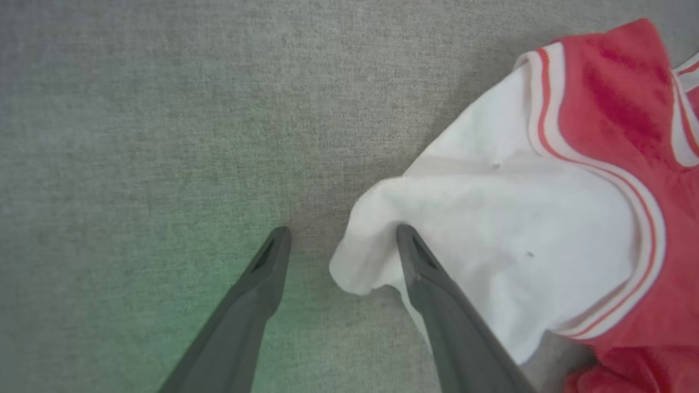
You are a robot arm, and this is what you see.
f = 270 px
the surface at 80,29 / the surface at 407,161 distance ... 158 millimetres
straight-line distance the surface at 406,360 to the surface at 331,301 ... 53 millimetres
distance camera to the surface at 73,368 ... 107 millimetres
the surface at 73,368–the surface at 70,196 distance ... 74 millimetres
